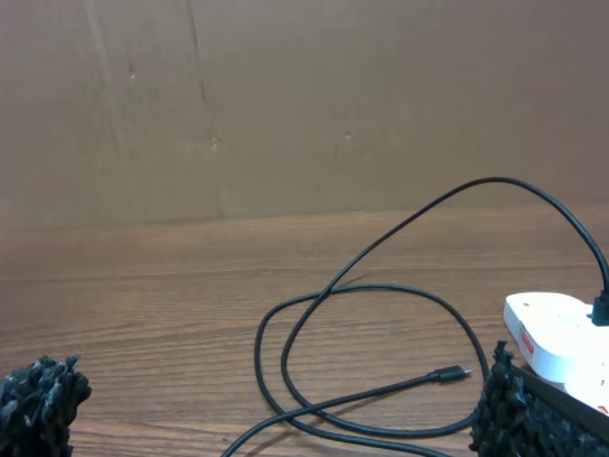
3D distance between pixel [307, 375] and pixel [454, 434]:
11.6 centimetres.
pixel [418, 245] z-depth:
53.1 centimetres.
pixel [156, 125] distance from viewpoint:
60.2 centimetres.
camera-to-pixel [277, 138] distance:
60.1 centimetres.
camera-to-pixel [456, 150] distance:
59.1 centimetres.
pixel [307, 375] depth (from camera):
34.7 centimetres.
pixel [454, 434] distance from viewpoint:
29.0 centimetres.
